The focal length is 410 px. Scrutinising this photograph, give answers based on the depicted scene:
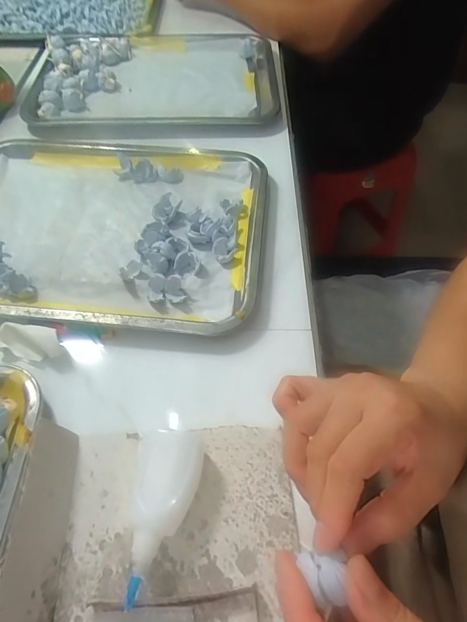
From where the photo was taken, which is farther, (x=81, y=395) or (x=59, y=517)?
(x=81, y=395)

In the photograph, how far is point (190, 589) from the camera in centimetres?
25.8

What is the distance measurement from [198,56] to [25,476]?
651mm

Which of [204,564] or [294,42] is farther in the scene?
[294,42]

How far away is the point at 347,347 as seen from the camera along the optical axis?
86.2 centimetres

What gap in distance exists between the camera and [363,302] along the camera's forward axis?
0.904 meters

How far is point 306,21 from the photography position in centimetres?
71.5

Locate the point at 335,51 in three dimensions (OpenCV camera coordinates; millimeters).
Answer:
(205, -522, 823)

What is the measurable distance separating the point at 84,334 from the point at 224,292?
134 mm

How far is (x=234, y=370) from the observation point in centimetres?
35.2

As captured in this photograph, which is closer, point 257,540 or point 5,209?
point 257,540

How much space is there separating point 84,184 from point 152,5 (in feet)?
1.678

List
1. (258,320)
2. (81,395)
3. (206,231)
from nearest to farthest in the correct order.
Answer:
(81,395), (258,320), (206,231)

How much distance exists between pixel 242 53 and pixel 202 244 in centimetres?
44.4

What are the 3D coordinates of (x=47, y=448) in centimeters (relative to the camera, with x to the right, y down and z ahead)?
(-12.7, 9.4, 28.0)

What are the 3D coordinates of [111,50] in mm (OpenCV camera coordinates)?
(-195, -418, 654)

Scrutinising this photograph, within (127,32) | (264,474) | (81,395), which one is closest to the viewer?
(264,474)

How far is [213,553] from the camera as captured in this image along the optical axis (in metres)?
0.270

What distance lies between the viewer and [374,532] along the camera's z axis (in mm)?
198

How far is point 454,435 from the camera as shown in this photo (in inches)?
8.51

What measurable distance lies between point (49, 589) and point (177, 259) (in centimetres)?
27.8

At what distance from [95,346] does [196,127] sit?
1.108 feet

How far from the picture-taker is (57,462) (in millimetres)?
284
